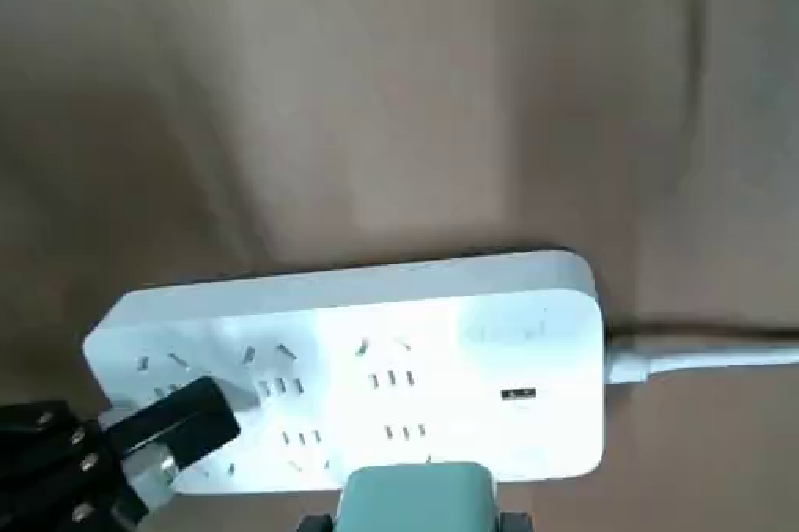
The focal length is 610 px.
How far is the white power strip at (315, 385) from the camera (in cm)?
22.3
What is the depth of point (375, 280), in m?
0.209
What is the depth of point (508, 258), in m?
0.208
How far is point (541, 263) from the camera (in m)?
0.204
